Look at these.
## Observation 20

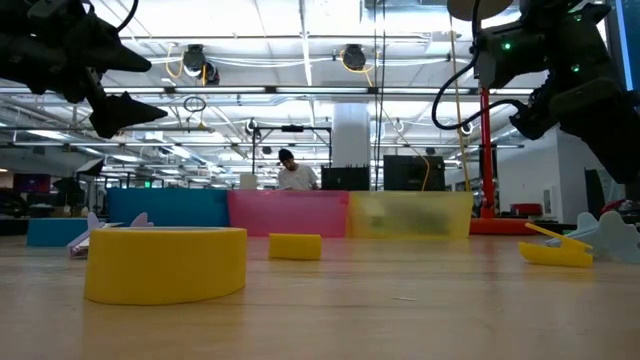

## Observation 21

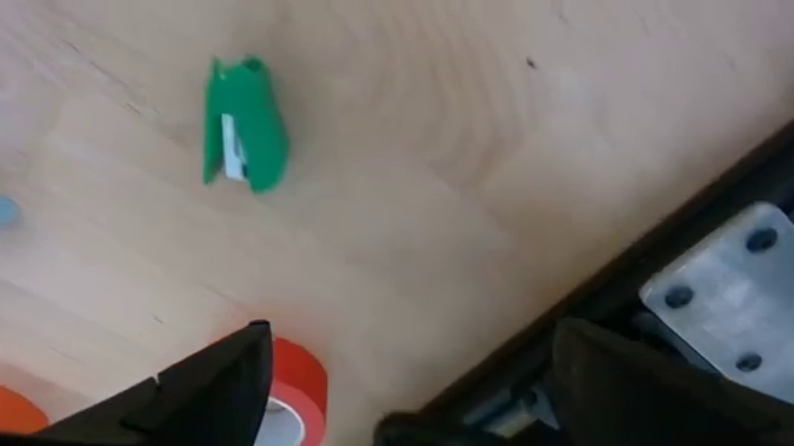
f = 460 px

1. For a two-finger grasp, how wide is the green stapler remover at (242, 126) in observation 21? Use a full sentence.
The green stapler remover at (242, 126) in observation 21 measures 2.4 cm across.
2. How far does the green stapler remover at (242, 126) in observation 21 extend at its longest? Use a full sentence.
The longest side of the green stapler remover at (242, 126) in observation 21 is approximately 3.6 cm.
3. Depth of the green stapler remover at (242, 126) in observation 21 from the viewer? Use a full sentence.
Seen from the camera, the green stapler remover at (242, 126) in observation 21 lies at a depth of 13.7 cm.
